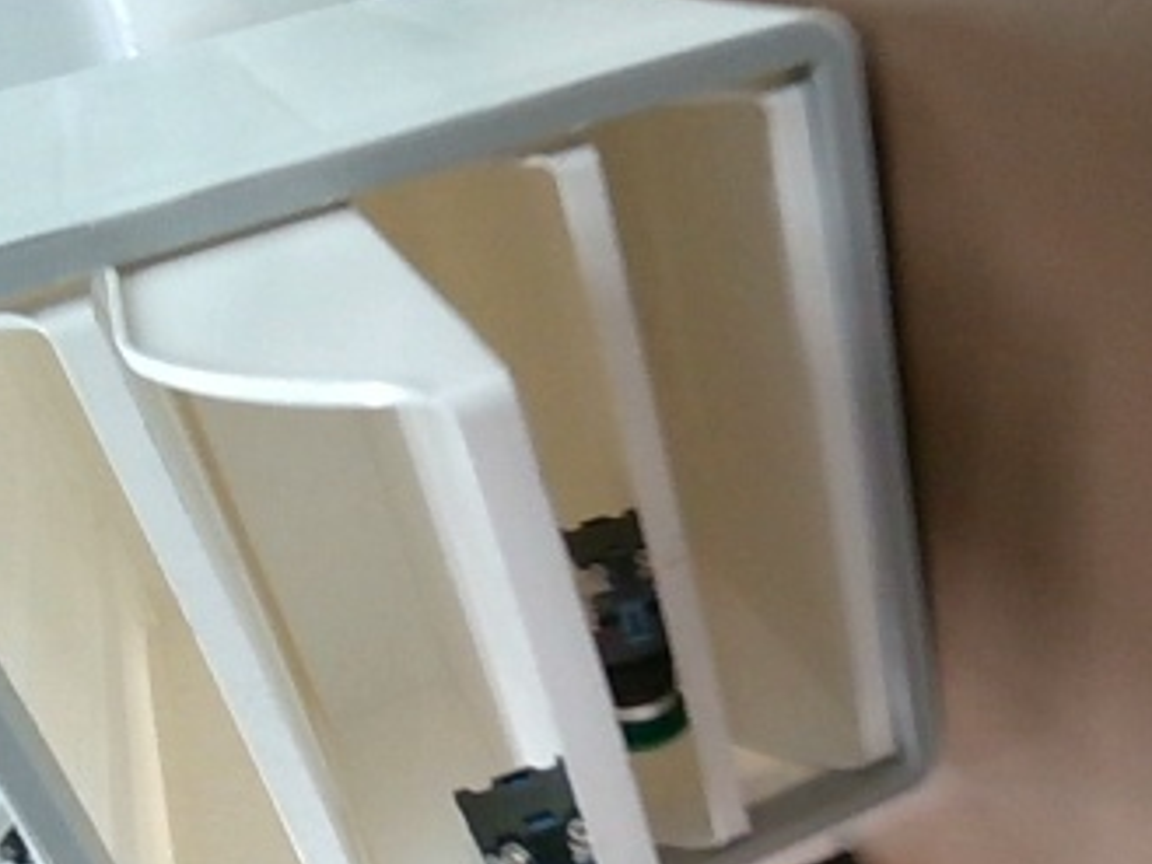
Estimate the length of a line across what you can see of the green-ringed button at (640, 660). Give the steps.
Physical size ≈ 8.1 cm
Edge pixels: (598, 518), (665, 742)
Apparent size = √((665 - 598)² + (742 - 518)²) = 234 px
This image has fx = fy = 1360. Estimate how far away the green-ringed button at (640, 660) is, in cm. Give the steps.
Distance from the camera = focal length · physical size / apparent size = 1360 · 8.1 / 234 = 47.1 cm
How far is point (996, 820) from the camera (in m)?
0.49
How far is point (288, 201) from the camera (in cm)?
33.1
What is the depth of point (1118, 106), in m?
0.30
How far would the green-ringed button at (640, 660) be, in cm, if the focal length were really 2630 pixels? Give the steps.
Distance from the camera = focal length · physical size / apparent size = 2630 · 8.1 / 234 = 91.0 cm
